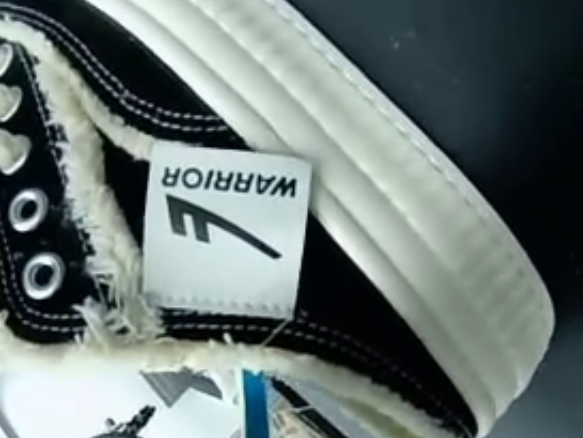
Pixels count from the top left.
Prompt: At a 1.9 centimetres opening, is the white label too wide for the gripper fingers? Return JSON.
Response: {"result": true}

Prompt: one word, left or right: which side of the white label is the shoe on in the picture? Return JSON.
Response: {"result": "left"}

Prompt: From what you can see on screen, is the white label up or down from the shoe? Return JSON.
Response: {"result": "down"}

